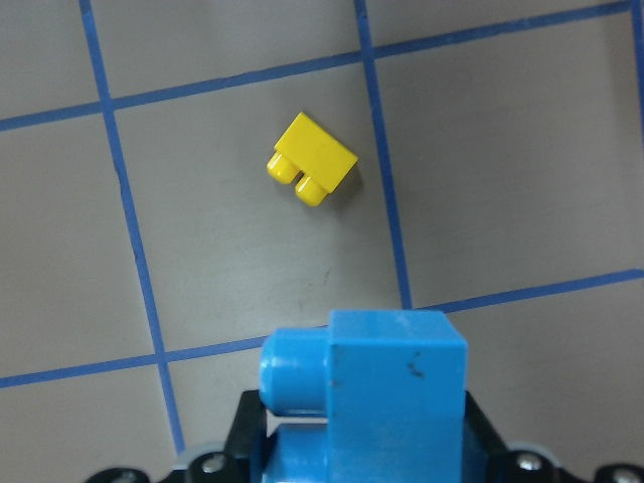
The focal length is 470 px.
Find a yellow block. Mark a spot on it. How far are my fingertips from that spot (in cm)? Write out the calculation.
Where the fingertips would meet: at (360, 410), depth ≈ 16.0 cm
Yellow block: at (305, 148), depth ≈ 41.1 cm
Forward = object depth - fingertip depth = 41.1 - 16.0 = 25.1 cm
Right of the fingertips ≈ -2.9 cm
Down from the fingertips ≈ -14.1 cm
Total distance = sqrt(forward^2 + right^2 + down^2) = sqrt(25.1^2 + (-2.9)^2 + (-14.1)^2) = 28.9 cm
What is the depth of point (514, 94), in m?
0.430
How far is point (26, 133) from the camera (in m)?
0.431
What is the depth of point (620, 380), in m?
0.459
